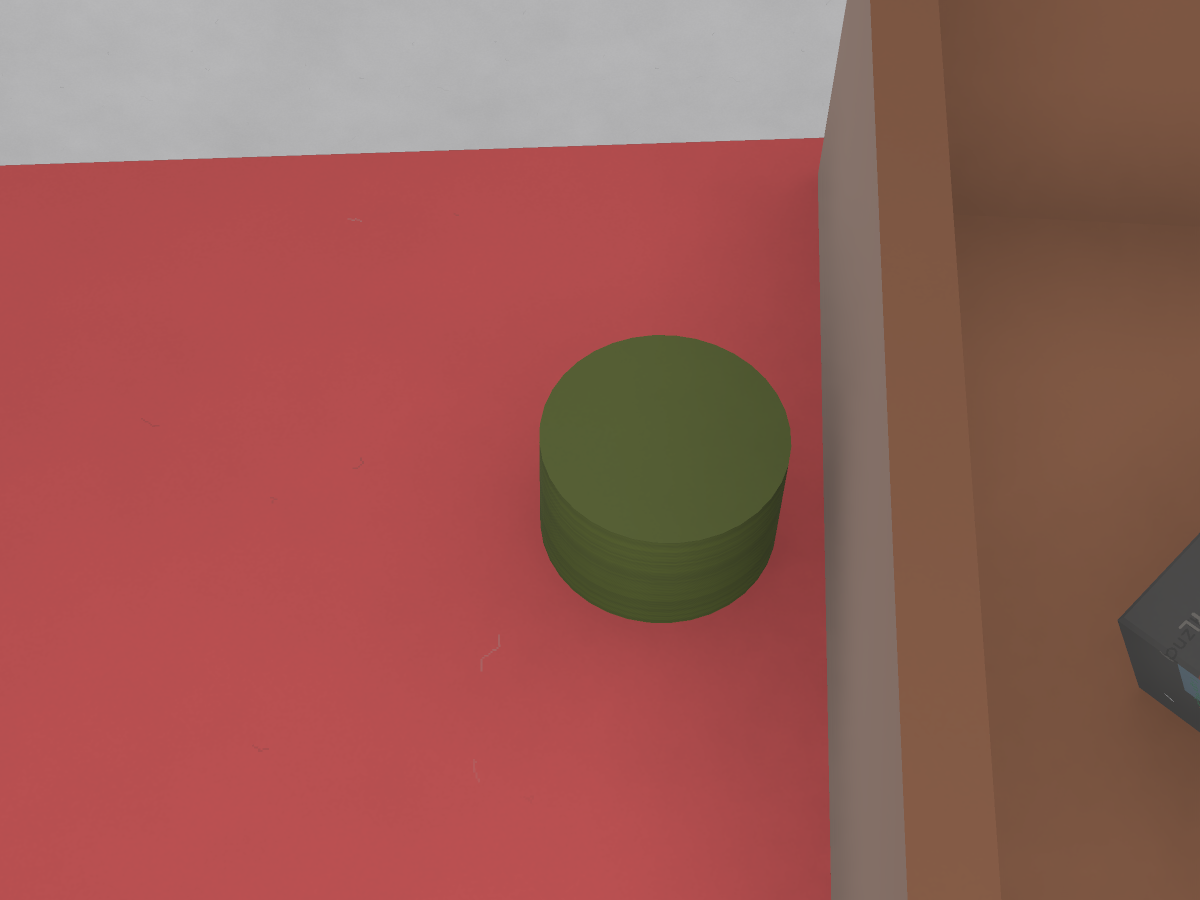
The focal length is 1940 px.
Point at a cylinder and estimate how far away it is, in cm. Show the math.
Position in the image: (662, 477)
Edges: (665, 335), (665, 622)
Size in the image = 622 - 335 = 287 px
Real size ≈ 5.1 cm
Distance = focal length * real size / size in the image = 1940 * 5.1 / 287 = 34.5 cm
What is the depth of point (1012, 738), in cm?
32.9
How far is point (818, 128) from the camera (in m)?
0.93
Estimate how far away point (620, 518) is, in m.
0.32
